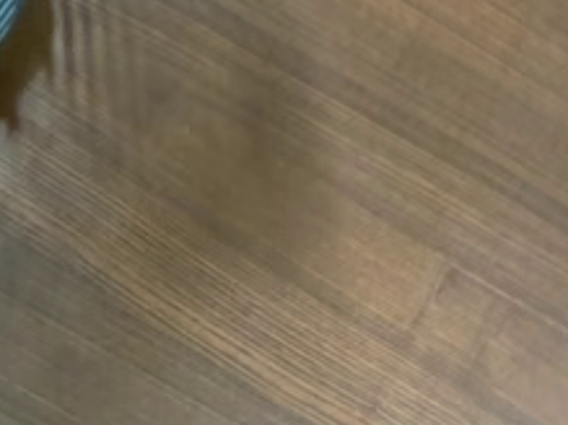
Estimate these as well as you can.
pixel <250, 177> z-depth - 41.1 centimeters
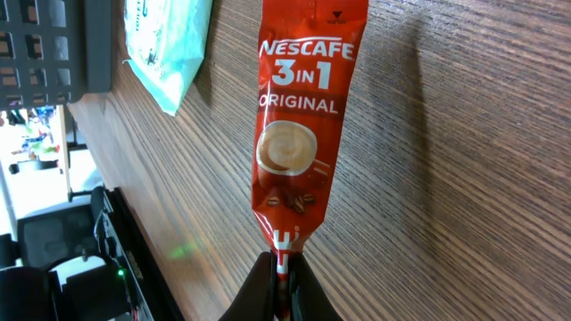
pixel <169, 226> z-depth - 30.0 centimeters
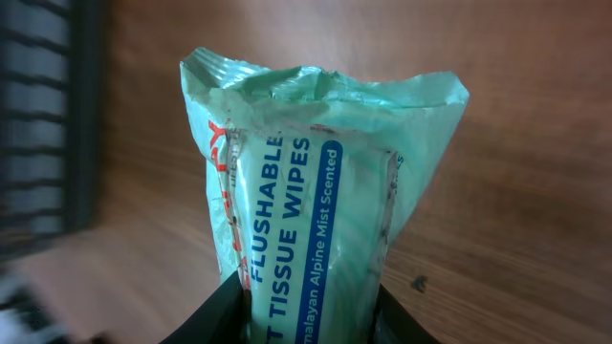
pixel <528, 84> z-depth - 13.9 centimeters
